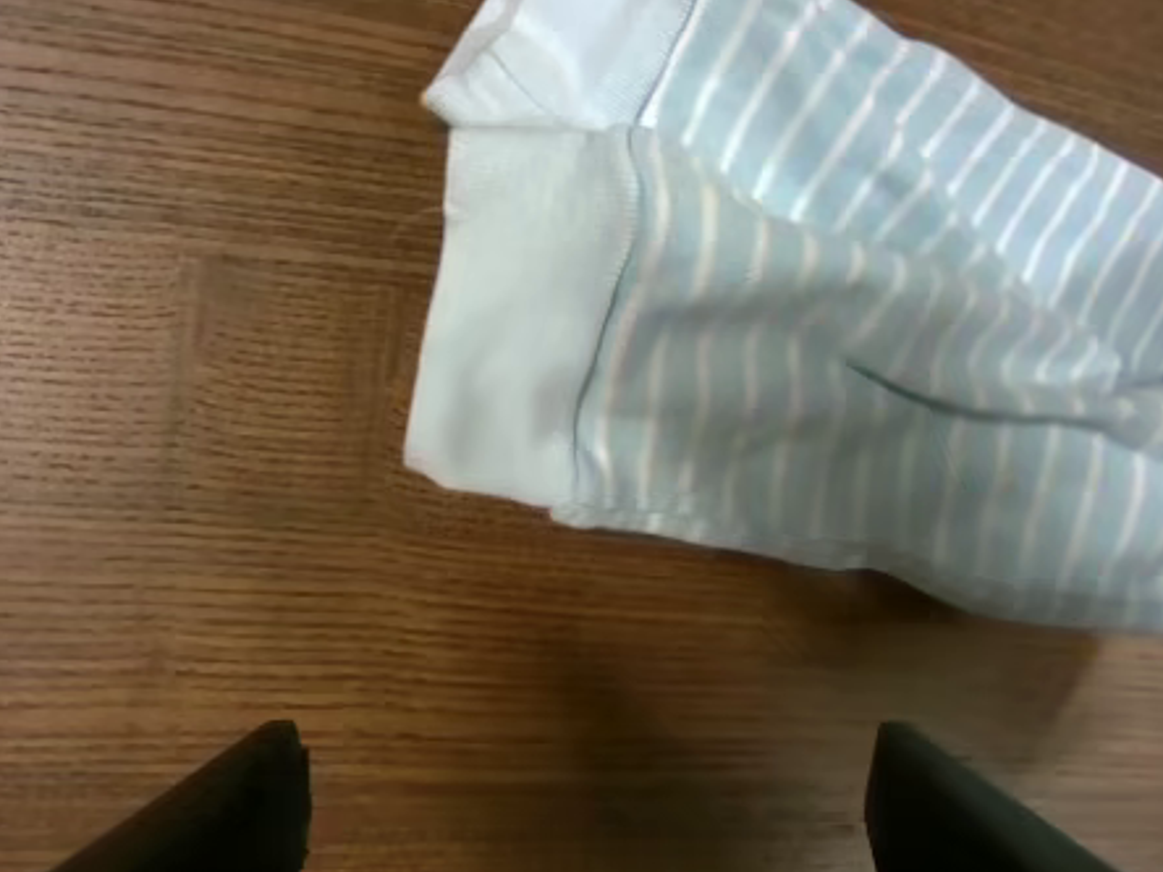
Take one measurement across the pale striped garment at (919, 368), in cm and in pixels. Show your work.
Real size ~ 11.4 cm
Endpoints: (877, 565), (982, 82)
Size in the image = sqrt((982 - 877)**2 + (565 - 82)**2) = 494 px
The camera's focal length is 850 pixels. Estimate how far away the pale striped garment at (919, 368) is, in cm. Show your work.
Distance from the camera = focal length * real size / size in the image = 850 * 11.4 / 494 = 19.6 cm
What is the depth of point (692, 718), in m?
0.195
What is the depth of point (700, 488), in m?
0.186
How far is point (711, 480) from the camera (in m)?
0.186
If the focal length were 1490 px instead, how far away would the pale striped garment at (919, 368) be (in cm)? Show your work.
Distance from the camera = focal length * real size / size in the image = 1490 * 11.4 / 494 = 34.4 cm
